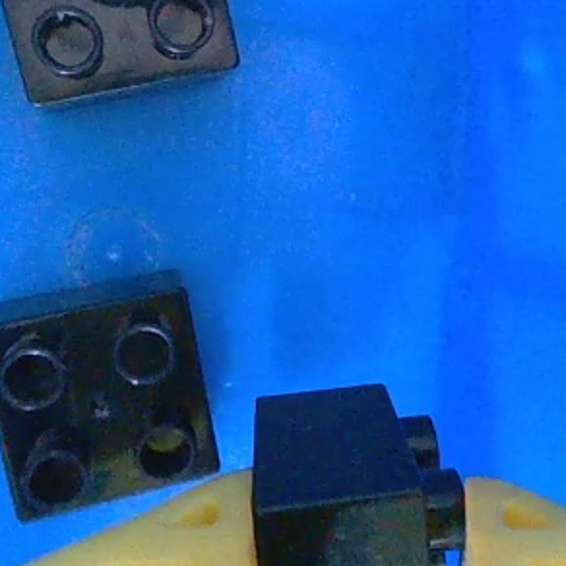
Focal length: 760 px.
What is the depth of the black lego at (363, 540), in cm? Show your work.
Physical span: about 1.9 cm
Endpoints: (256, 540), (429, 540)
Span in the image = 429 - 256 = 173 px
Depth = focal length * physical span / span in the image = 760 * 1.9 / 173 = 8.3 cm
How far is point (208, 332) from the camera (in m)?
0.139
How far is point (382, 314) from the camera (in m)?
0.147
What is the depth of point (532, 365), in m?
0.123
